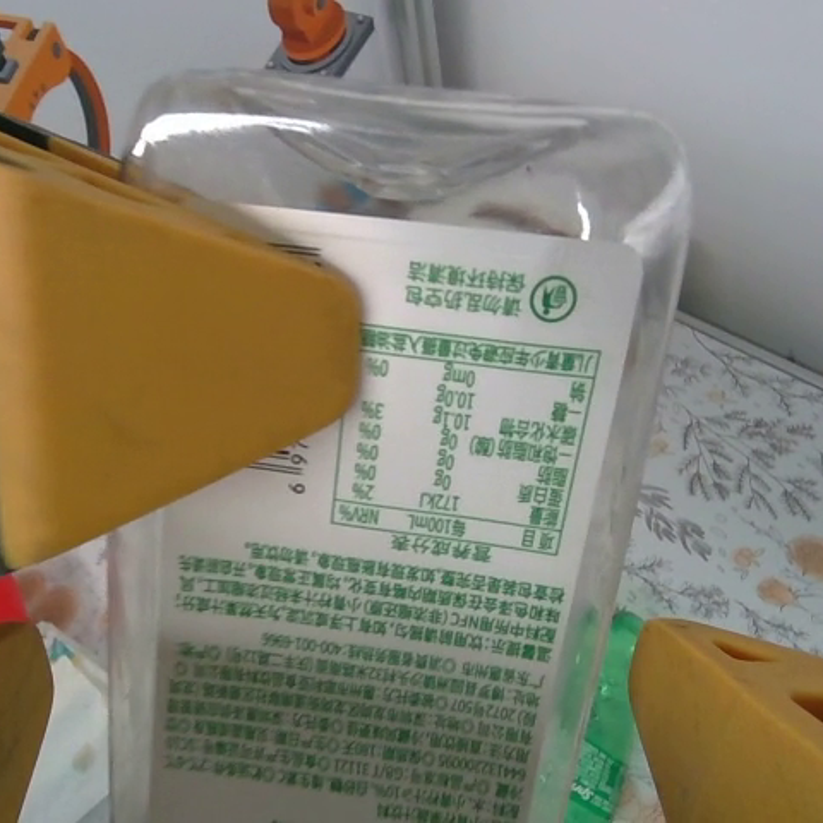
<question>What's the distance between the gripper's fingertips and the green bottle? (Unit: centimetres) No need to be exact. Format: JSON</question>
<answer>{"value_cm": 31}</answer>
